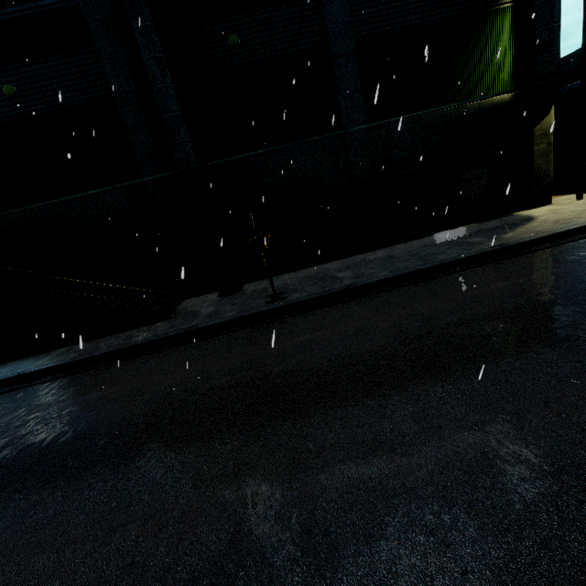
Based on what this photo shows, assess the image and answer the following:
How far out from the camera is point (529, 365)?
4324 millimetres

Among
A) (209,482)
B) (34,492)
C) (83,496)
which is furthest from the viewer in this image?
(34,492)

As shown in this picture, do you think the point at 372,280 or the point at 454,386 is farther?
the point at 372,280

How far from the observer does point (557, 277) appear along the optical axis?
6.82m

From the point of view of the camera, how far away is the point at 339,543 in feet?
8.94

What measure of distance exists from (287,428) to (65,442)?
4.18 metres

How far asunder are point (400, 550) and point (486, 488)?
1063 millimetres

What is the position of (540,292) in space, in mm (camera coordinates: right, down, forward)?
(5366, -10, 6348)

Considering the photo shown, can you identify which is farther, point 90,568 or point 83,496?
point 83,496

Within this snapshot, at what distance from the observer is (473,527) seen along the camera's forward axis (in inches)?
102

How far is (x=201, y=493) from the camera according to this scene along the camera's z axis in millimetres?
3590

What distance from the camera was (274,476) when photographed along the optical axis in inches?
140

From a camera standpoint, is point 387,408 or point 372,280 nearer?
point 387,408

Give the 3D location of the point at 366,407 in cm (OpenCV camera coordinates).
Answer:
(108, 169, 430)

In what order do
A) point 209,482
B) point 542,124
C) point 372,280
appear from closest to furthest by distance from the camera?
1. point 209,482
2. point 372,280
3. point 542,124

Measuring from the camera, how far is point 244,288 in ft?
39.1

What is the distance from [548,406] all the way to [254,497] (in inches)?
146

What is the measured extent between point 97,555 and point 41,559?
2.33 feet

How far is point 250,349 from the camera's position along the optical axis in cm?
709

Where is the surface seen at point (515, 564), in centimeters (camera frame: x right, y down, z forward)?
(174, 213, 230)

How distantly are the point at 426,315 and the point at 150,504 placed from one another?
599cm

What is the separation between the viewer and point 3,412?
7012 mm

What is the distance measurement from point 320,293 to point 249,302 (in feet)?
8.21
